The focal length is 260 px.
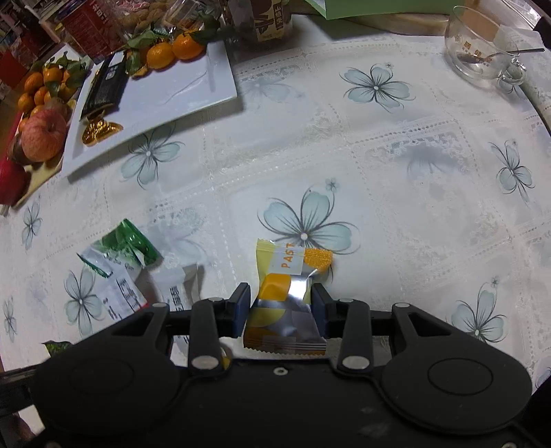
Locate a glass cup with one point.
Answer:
[482, 45]

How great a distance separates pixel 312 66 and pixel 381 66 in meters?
0.080

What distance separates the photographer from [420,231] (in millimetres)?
192

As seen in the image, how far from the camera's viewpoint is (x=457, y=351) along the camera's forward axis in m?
0.052

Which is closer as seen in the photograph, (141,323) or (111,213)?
(141,323)

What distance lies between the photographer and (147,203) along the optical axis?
22.3 centimetres

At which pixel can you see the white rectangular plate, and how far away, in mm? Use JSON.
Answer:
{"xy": [179, 92], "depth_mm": 250}

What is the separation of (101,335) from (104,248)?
0.514 feet

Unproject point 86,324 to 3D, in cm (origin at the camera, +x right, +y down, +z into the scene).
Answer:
(-20.9, 10.4, 20.1)

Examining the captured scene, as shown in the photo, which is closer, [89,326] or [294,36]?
[89,326]

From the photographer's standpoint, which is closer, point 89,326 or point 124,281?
point 124,281

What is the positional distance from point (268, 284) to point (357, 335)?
7.8cm

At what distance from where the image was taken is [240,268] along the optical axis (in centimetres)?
20.1

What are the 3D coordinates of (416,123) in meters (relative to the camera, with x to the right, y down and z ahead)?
(0.133, -0.103, 0.216)

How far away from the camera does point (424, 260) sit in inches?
7.33

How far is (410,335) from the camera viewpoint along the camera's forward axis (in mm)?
66

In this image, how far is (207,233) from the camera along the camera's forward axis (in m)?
0.210

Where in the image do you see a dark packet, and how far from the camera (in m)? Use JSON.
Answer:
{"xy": [104, 84], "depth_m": 0.250}

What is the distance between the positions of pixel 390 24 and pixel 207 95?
25.8cm

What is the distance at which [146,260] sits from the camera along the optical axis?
0.648 feet
